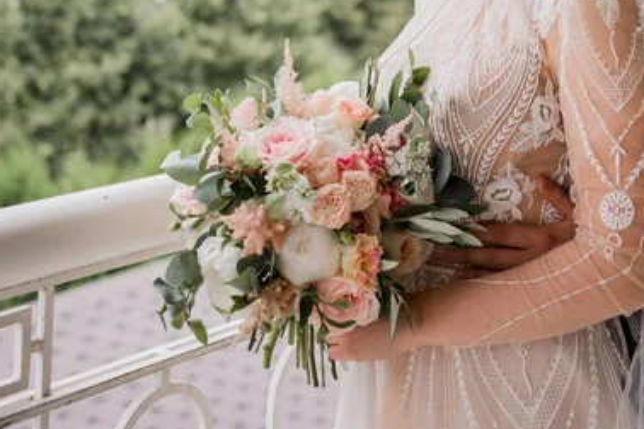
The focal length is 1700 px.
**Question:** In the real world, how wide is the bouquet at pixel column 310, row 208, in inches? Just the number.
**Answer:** 12.1

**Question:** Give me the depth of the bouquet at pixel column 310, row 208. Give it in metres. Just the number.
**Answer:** 1.767

